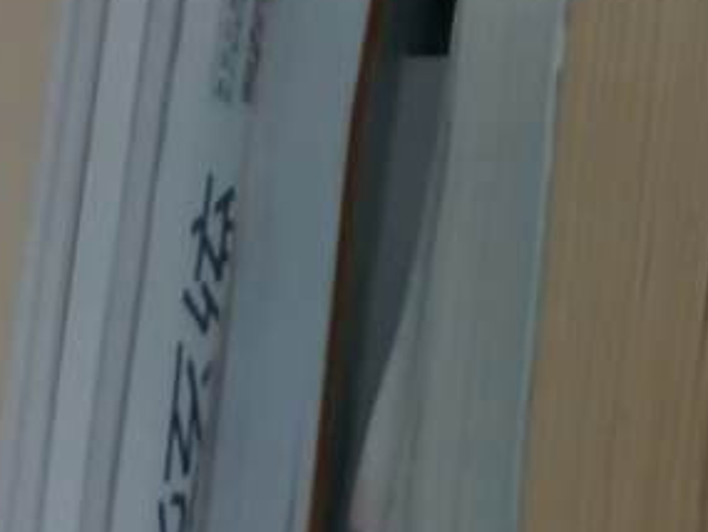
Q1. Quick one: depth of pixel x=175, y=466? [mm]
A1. 193 mm

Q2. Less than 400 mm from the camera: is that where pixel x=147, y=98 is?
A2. Yes

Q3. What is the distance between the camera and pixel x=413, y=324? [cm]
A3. 19.9 cm

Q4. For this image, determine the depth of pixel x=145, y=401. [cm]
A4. 18.5 cm

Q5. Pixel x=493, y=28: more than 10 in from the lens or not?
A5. No

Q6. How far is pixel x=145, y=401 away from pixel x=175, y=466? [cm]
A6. 1.3 cm

